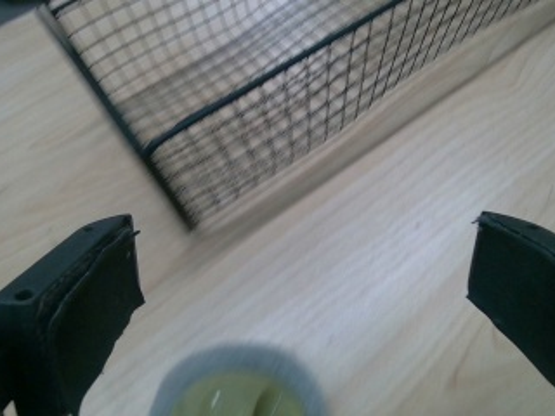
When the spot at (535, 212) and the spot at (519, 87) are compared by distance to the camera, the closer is the spot at (535, 212).
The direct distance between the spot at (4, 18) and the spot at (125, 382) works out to 1840 mm.
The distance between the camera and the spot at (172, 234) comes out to 228 mm.
